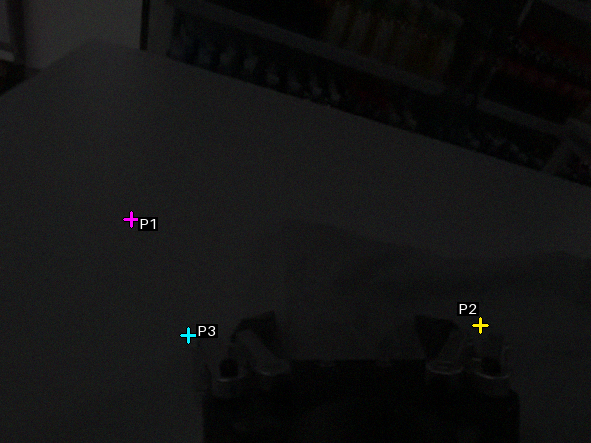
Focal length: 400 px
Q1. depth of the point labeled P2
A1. approximately 27.5 centimetres

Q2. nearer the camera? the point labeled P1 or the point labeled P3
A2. the point labeled P3

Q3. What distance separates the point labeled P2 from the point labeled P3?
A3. approximately 19.9 centimetres

